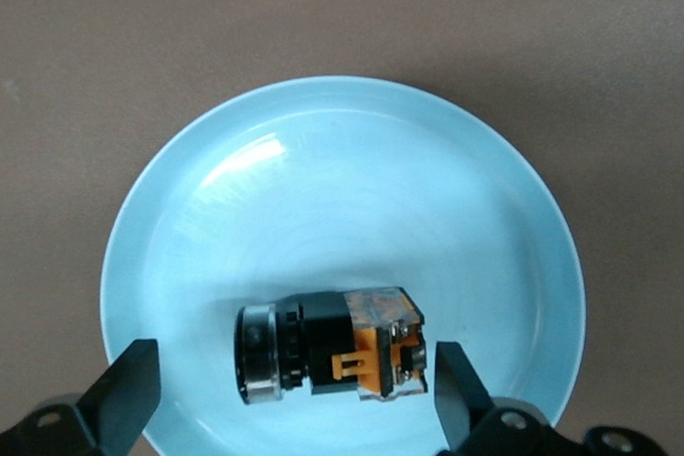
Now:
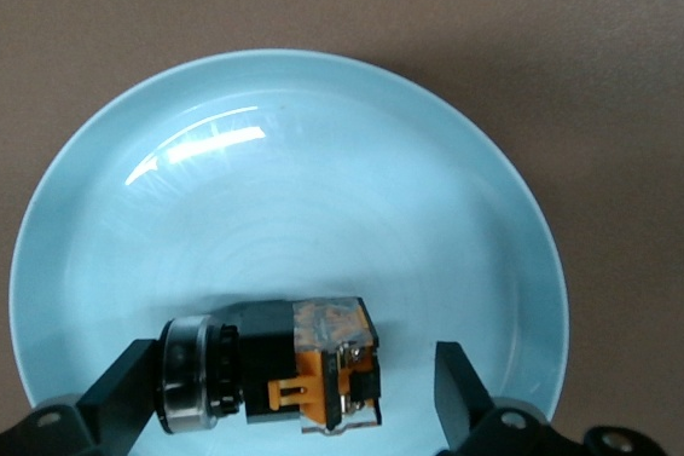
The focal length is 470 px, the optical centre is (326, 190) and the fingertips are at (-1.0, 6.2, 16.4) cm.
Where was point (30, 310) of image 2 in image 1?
[116, 305]
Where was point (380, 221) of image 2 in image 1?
[416, 219]
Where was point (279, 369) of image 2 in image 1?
[340, 345]
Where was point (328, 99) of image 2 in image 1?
[372, 116]
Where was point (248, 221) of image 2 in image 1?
[303, 222]
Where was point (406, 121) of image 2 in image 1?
[440, 133]
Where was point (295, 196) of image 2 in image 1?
[343, 199]
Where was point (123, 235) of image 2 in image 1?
[194, 237]
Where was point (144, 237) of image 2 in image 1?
[212, 238]
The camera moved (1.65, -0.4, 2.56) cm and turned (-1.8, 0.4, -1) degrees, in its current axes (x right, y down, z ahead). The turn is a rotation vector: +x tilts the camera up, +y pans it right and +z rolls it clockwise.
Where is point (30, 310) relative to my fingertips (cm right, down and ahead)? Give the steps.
In image 1: (116, 305)
Lens distortion: small
Corrected for the turn = (116, 305) rotated by (1.8, -0.4, 1) degrees = (112, 286)
Disparity in x = 112 - 30 = 82 px
Pixels from centre = 112 - 326 = -214 px
Depth = (focal length * move right - pixels from centre * move ahead) / disparity = (470 * 1.65 - (-214) * 2.56) / 82 = (775.5 - (-547.84)) / 82 = 1323.34 / 82 = 16.1 cm
Right of the camera: about -10.3 cm
Down from the camera: about 4.2 cm
Offset = (right, down, depth) - fingertips = (-10.3, 4.2, 16.1) - (-1.0, 6.2, 16.4) = (-9.3, -2.0, -0.3) cm
If I closed now, would that point be between the fingertips? no
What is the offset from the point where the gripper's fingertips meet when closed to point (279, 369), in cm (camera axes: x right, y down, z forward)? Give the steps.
In image 1: (340, 345)
Lens distortion: small
Corrected for the turn = (340, 345) rotated by (1.8, -0.4, 1) degrees = (334, 329)
Disparity in x = 334 - 279 = 55 px
Pixels from centre = 334 - 326 = 8 px
Depth = (focal length * move right - pixels from centre * move ahead) / disparity = (470 * 1.65 - 8 * 2.56) / 55 = (775.5 - 20.48) / 55 = 755.02 / 55 = 13.7 cm
Right of the camera = (x - centre x) * depth / focal length = (279 - 326) * 13.7 / 470 = -1.4 cm
Down from the camera = (y - centre y) * depth / focal length = (369 - 190) * 13.7 / 470 = 5.2 cm
Offset = (right, down, depth) - fingertips = (-1.4, 5.2, 13.7) - (-1.0, 6.2, 16.4) = (-0.4, -1.0, -2.7) cm
If I closed now, would that point be between the fingertips? maybe
